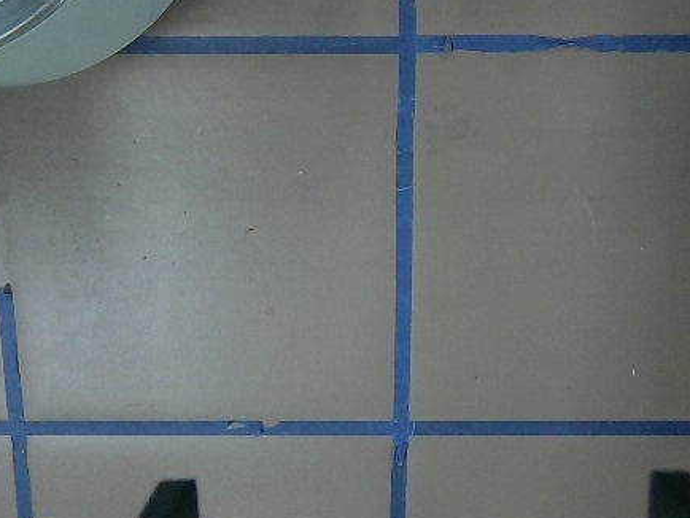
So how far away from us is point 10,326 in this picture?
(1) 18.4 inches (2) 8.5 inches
1
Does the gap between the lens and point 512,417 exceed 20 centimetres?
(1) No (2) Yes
2
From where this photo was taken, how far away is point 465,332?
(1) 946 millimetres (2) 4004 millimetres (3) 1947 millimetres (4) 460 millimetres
4
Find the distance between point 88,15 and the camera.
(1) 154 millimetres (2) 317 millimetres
2
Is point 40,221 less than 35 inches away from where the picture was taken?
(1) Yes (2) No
1
